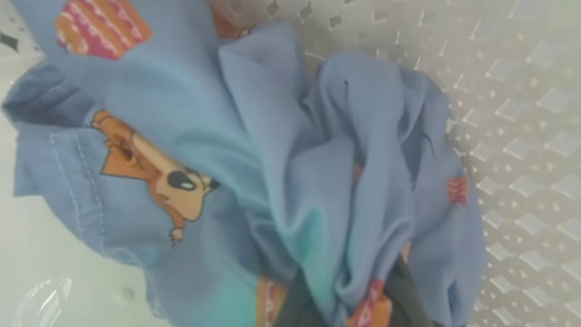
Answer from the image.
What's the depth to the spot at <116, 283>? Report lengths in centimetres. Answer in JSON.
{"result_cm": 17.5}
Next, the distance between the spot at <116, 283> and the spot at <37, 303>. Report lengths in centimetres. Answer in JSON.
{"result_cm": 3.1}
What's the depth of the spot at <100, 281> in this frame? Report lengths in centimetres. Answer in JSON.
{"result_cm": 17.4}
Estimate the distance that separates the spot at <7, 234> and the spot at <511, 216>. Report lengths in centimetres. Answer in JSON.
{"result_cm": 20.3}
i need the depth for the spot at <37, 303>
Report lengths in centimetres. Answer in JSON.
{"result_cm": 17.0}
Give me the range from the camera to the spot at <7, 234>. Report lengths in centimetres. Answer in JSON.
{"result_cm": 17.0}
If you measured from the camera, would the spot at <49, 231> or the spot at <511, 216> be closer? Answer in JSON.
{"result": "spot at <511, 216>"}
